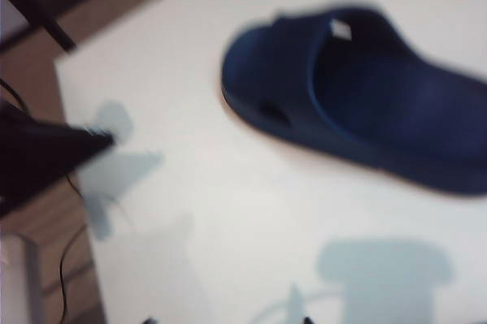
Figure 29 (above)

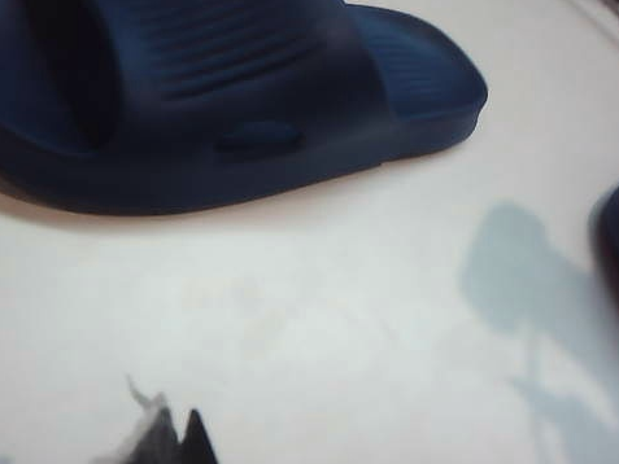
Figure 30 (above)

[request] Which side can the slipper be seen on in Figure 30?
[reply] left
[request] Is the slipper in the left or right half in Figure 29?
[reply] right
